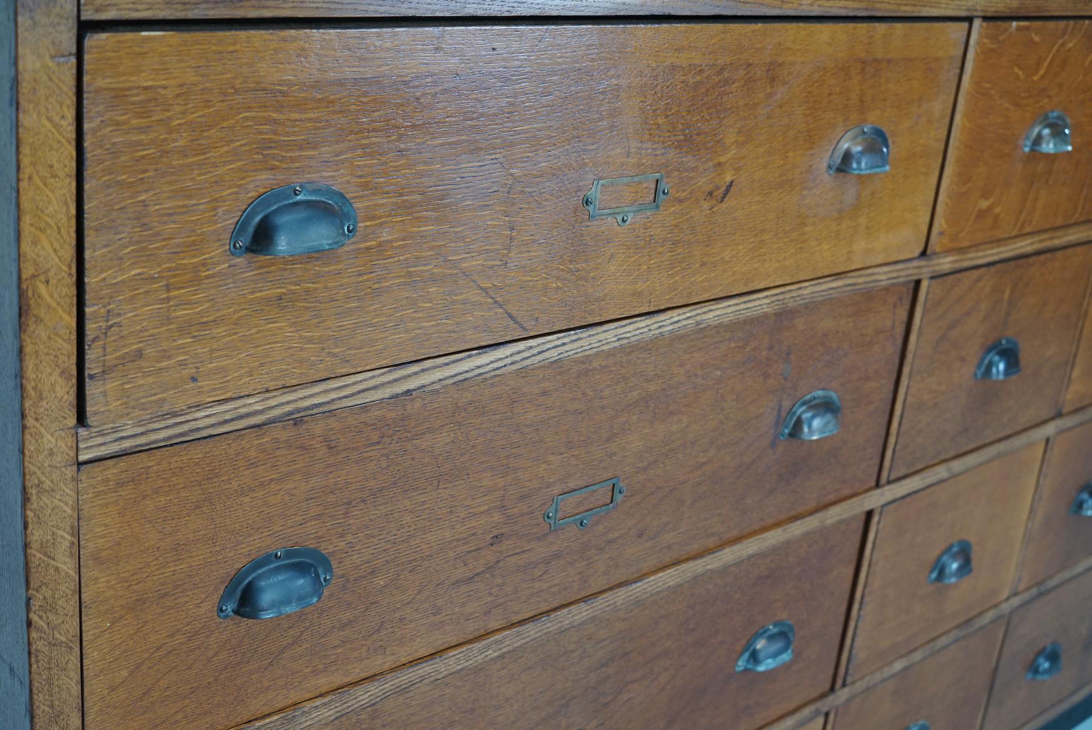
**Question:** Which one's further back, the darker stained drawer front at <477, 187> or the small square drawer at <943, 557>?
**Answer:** The small square drawer is deeper.

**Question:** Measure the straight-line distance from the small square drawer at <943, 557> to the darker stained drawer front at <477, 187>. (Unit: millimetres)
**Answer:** Around 903 millimetres.

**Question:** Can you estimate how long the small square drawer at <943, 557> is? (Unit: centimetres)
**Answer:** Roughly 33.9 centimetres at its longest.

